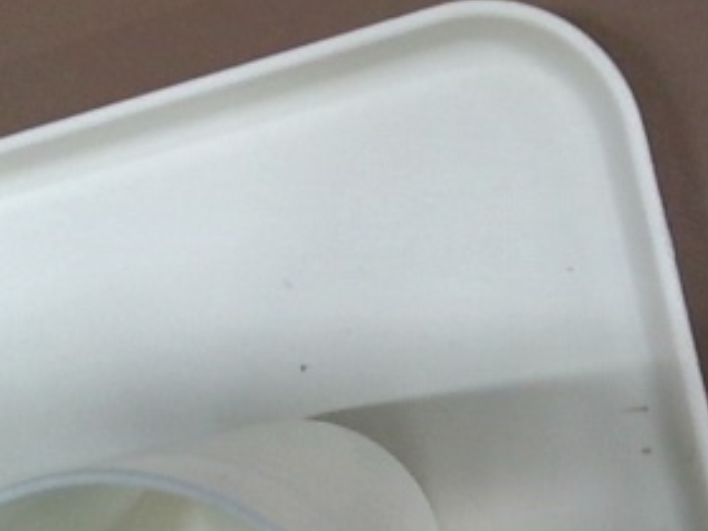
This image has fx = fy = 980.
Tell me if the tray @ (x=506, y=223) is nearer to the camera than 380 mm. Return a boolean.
True
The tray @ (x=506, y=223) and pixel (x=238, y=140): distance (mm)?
Around 62 mm.
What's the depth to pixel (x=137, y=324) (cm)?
Around 22.4 cm.
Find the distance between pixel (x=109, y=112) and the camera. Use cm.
Around 22.2 cm.
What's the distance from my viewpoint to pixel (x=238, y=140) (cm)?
Around 21.7 cm.
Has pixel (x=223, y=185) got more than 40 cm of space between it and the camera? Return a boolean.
False
